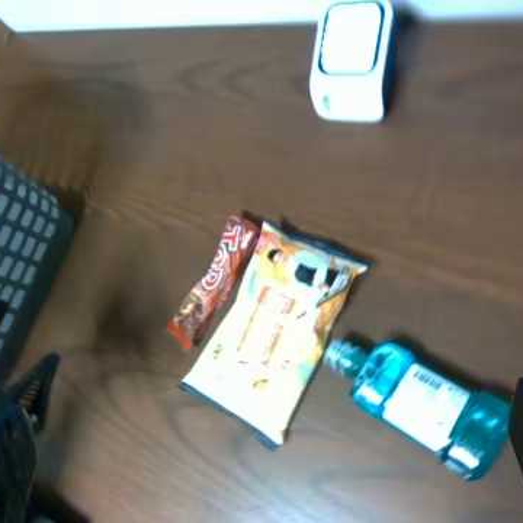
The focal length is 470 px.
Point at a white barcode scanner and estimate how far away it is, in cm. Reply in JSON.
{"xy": [349, 79], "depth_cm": 54.7}
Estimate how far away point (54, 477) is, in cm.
60.3
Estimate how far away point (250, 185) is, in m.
0.633
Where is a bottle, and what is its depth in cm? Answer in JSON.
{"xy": [452, 416], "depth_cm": 42.2}
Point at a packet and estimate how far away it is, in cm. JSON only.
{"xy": [252, 371], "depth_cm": 51.5}
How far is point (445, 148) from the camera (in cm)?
54.6
